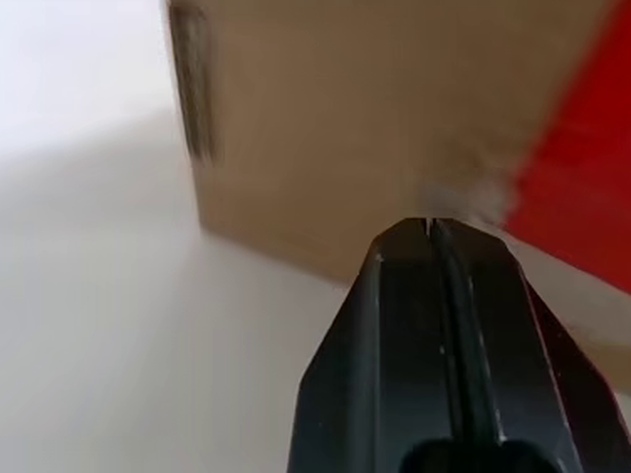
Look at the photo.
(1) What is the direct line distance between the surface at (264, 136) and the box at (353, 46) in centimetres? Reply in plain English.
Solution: Looks like 2.4 centimeters.
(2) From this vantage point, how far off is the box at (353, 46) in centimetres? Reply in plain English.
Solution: 7.6 centimeters.
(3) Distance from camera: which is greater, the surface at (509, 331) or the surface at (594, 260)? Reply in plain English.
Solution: The surface at (594, 260) is farther.
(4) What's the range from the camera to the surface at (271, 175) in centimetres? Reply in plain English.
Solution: Depth: 10.2 centimeters.
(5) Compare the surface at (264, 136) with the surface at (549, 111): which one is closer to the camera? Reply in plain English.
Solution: The surface at (549, 111), by the look of it.
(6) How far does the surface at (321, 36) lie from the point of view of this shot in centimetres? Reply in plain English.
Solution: 7.7 centimeters from the camera.
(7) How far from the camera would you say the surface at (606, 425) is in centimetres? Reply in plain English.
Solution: Close to 5.9 centimeters.
